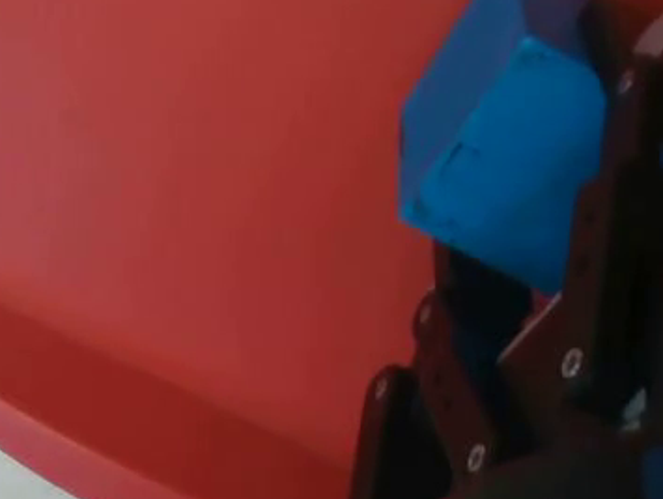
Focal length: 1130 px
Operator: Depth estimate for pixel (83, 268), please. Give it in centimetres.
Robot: The depth is 32.9 cm.
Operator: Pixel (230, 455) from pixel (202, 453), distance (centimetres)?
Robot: Somewhere around 0.9 cm.
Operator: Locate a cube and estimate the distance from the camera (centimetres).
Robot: (512, 146), 23.0 cm
